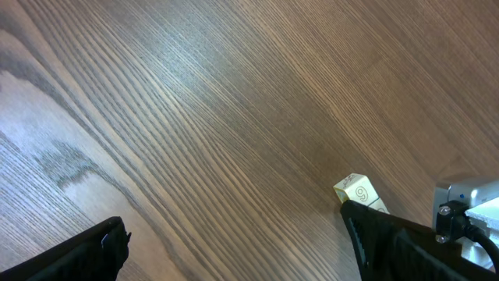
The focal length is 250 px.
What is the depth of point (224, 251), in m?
0.280
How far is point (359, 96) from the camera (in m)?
0.306
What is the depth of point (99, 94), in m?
0.263
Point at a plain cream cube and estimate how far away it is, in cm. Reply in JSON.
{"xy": [354, 188], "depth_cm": 27.1}
